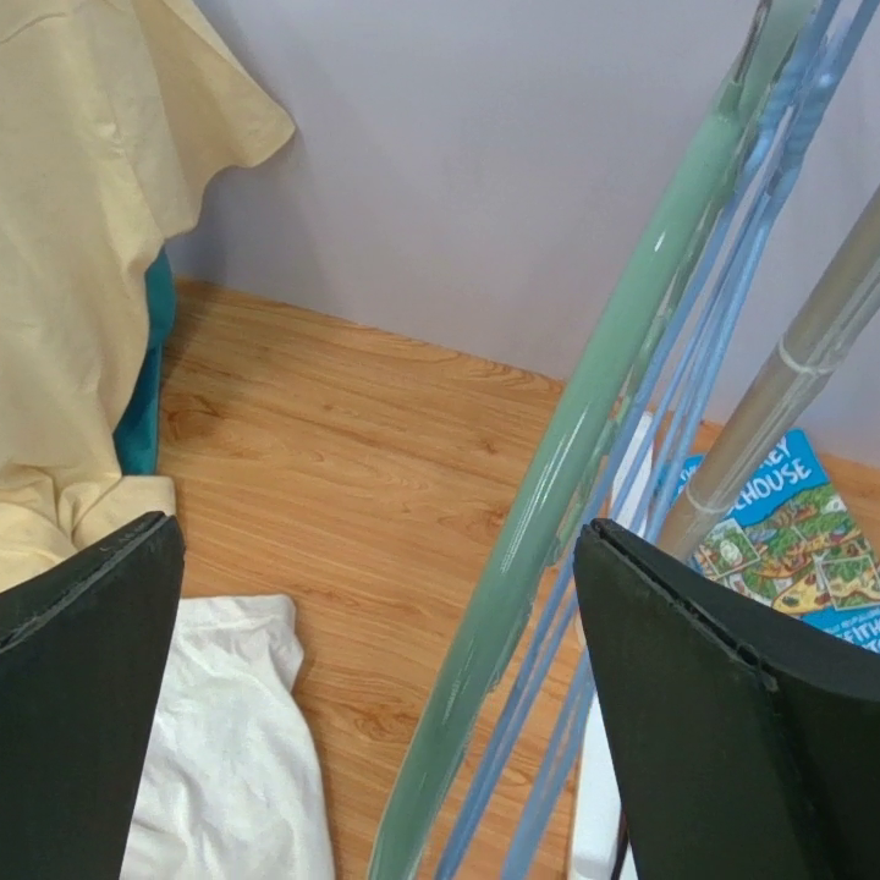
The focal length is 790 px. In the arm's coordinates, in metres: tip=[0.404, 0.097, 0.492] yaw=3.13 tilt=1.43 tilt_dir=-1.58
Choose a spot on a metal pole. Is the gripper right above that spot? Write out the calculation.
Metal pole: pixel (876, 240)
Going straight down, the gripper lands at: (402, 813)
Error right in the picture ≈ 0.133 m
Error up in the picture ≈ 0.091 m
Picture right, in the arm's axes = (cos(yaw), sin(yaw)) = (cos(3.13), sin(3.13)) = (-1.000, 0.012)
Picture up, in the arm's axes = (-sin(yaw), cos(yaw)) = (-0.012, -1.000)
Move = error right × picture right + error up × picture up = 0.133 × (-1.000, 0.012) + 0.091 × (-0.012, -1.000) = (-0.134, -0.089) m
New position = tip + move = (0.404, 0.097) + (-0.134, -0.089) = (0.270, 0.008) m
Distance to move = √((-0.134)² + (-0.089)²) = 0.161 m
Lined up (within 0.02 m)? 0.161 ≥ 0.02, so no
